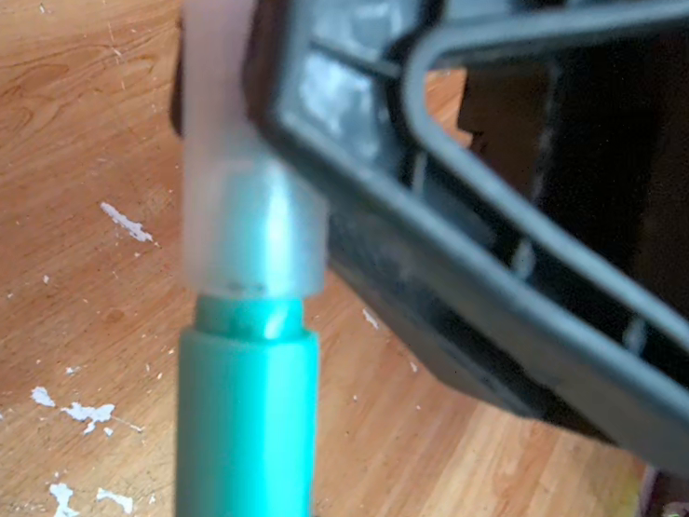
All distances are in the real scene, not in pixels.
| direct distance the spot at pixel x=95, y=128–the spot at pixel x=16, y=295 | 10 centimetres |
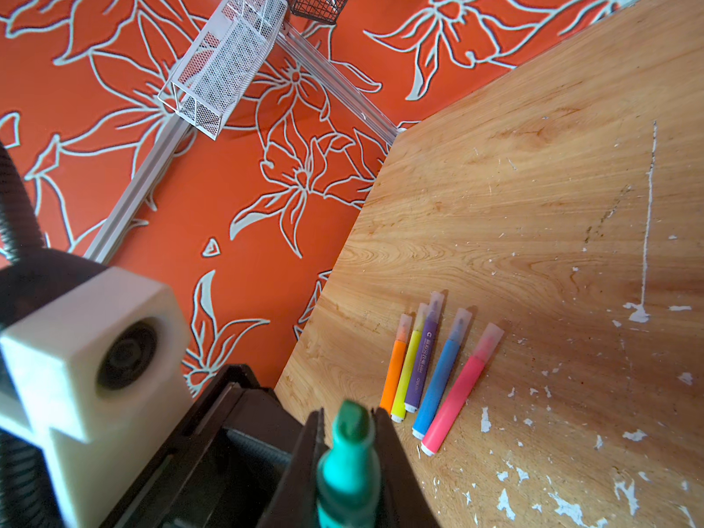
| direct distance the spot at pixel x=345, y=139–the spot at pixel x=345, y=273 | 35 centimetres |
